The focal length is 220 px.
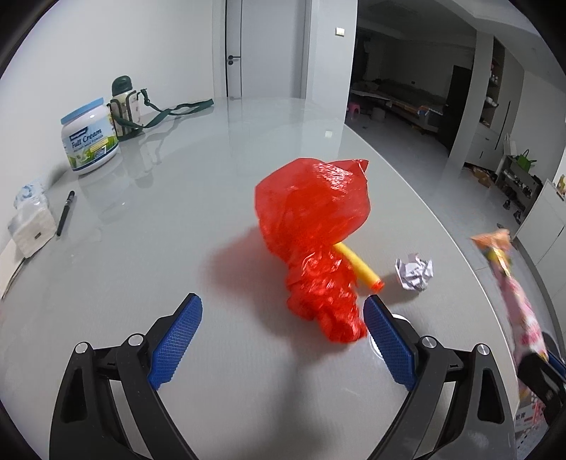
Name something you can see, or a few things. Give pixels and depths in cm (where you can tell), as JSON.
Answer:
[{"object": "grey table", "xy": [212, 177], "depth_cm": 29.7}, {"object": "yellow foam dart", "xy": [358, 268]}, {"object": "milk powder tub", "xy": [91, 140]}, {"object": "crumpled red plastic bag", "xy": [315, 230], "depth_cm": 13.9}, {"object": "crumpled paper ball", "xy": [414, 270], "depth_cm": 15.9}, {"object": "pen", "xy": [66, 211]}]

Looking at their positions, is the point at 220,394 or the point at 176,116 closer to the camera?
the point at 220,394

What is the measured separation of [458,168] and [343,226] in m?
3.564

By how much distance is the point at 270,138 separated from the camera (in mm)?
413

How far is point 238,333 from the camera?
0.148 metres

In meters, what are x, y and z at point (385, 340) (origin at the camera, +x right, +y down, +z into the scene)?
(0.046, 0.046, 0.082)

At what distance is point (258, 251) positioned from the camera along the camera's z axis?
205 mm

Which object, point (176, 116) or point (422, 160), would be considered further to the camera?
point (422, 160)

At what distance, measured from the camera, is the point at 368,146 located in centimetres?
42.2

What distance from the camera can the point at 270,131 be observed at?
44.7cm

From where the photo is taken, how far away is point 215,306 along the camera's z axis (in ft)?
0.534

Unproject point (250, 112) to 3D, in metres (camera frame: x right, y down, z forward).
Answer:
(-0.101, -0.381, 0.580)

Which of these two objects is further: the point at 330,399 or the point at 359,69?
the point at 359,69

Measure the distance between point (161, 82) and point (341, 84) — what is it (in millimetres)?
1591

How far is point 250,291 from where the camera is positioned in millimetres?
174

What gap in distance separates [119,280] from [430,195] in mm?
2244

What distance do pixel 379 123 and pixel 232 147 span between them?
12.975 feet

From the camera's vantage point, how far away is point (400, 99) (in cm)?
397.0
